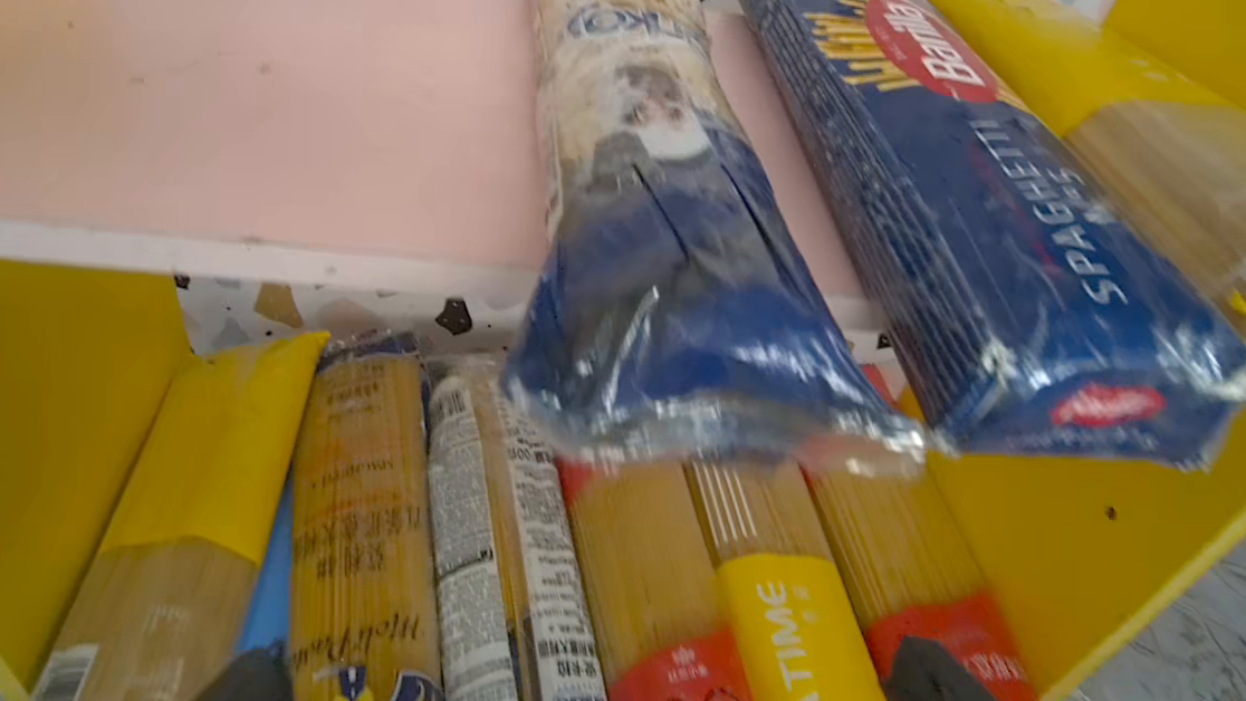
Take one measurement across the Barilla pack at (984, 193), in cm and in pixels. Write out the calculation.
Real size ≈ 6.7 cm
Edges: (875, 296), (1049, 133)
Apparent size = √((1049 - 875)² + (296 - 133)²) = 238 px
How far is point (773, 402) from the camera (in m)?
0.15
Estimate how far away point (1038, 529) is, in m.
0.40
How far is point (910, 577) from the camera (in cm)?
42.1
